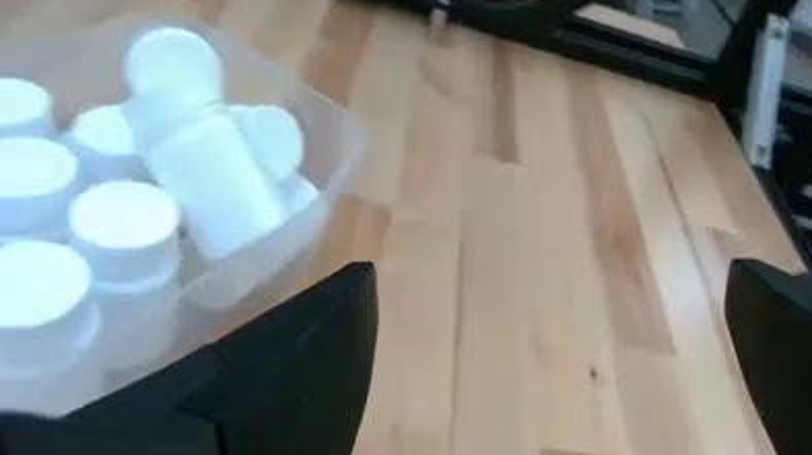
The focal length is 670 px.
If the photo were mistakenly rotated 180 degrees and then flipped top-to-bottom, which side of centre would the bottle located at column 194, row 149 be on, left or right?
right
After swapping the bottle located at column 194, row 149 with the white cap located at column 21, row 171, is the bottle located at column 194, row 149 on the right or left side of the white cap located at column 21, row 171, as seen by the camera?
left
